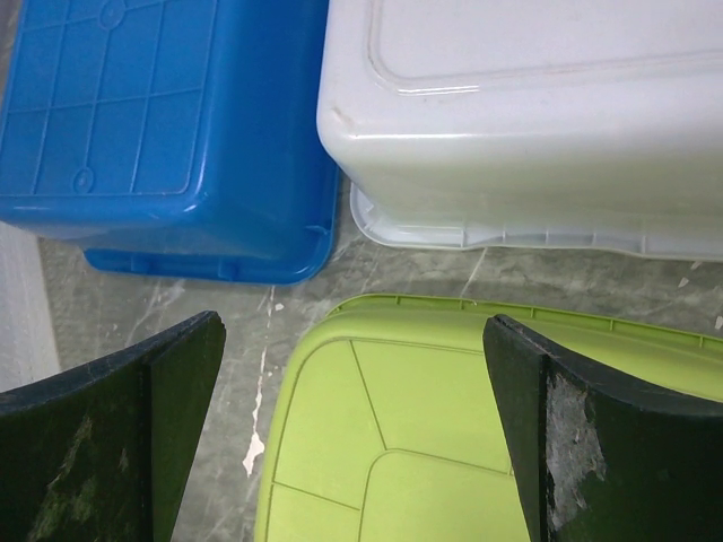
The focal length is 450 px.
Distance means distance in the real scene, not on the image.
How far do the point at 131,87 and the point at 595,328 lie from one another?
0.378 m

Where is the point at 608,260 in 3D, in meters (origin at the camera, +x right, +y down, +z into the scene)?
(0.168, -0.005, 0.311)

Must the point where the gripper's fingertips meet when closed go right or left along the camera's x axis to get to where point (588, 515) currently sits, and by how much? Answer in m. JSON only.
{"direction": "right", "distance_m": 0.045}

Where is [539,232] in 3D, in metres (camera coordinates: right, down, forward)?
(0.123, -0.026, 0.322)

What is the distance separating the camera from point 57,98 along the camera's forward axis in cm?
36.1

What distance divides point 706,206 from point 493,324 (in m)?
0.181

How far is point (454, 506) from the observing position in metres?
0.252

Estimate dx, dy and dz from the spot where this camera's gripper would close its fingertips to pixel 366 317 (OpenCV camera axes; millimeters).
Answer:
(1, 16, 142)

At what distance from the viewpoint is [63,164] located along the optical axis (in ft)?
1.133

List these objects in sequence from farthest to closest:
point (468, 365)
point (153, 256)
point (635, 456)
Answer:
point (153, 256)
point (468, 365)
point (635, 456)

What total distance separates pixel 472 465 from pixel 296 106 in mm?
277

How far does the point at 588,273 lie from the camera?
315 millimetres

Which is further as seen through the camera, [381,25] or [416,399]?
[416,399]

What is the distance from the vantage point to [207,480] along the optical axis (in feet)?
1.329

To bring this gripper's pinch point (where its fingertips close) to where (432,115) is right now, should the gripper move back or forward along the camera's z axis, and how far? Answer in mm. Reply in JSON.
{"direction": "forward", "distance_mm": 69}

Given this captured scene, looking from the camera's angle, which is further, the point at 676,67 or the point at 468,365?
the point at 468,365

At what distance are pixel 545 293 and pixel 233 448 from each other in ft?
0.986

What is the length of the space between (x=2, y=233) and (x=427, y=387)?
59.6 centimetres

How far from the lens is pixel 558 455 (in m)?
0.096

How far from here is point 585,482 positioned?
0.084m

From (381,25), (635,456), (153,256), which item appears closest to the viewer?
(635,456)

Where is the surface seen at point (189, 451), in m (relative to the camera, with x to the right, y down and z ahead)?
(-0.049, 0.050, 0.120)

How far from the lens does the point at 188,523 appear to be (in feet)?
1.333

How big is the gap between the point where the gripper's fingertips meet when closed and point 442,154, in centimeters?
11.3

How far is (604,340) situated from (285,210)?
236 millimetres

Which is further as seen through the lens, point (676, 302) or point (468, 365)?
point (676, 302)

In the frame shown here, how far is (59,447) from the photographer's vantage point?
6.8 cm
